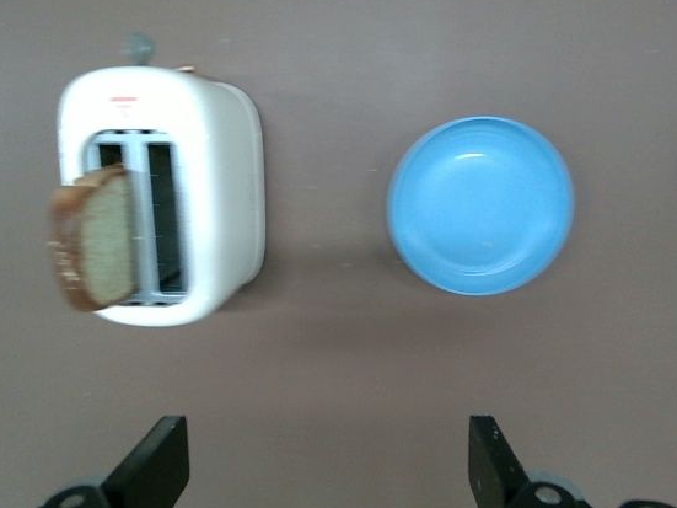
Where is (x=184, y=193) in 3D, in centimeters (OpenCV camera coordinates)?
(-12.6, -5.0, 39.6)

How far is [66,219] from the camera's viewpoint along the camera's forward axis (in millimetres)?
338

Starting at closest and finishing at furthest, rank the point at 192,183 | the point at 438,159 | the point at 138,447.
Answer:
the point at 138,447
the point at 192,183
the point at 438,159

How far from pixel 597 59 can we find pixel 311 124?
0.319 meters

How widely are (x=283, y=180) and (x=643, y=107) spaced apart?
1.337 feet

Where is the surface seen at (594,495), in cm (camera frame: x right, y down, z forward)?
(33.1, 31.2, 60.3)

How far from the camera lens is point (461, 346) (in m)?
0.574

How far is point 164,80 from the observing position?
381 mm

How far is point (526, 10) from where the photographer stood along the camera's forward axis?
1.606ft

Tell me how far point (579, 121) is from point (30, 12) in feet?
2.024

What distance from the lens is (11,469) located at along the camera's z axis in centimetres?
66.2

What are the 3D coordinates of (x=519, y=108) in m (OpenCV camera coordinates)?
(0.199, -0.160, 0.512)

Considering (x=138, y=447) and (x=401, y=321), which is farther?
(x=401, y=321)

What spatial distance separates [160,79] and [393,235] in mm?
277

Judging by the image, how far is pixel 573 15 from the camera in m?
0.487

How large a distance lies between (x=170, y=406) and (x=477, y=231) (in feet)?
1.454

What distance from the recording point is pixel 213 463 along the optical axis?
0.636 m

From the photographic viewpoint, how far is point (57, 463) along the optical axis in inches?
25.77

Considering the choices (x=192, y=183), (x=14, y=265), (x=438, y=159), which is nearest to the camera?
(x=192, y=183)

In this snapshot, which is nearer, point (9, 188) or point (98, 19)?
point (98, 19)

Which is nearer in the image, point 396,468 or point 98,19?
point 98,19

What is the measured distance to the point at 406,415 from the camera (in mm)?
599

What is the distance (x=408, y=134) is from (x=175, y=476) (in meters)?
0.448
